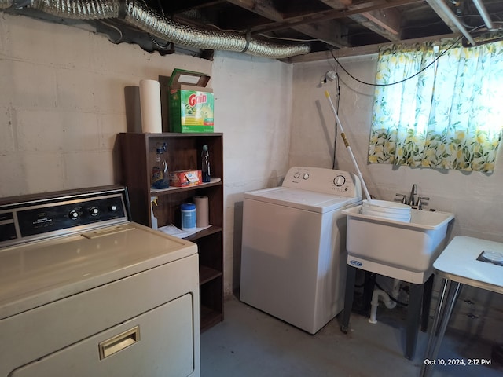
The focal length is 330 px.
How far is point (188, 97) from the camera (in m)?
1.958
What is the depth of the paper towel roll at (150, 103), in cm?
178.4
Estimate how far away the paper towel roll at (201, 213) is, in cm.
220.1
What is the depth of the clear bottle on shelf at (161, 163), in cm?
196.9
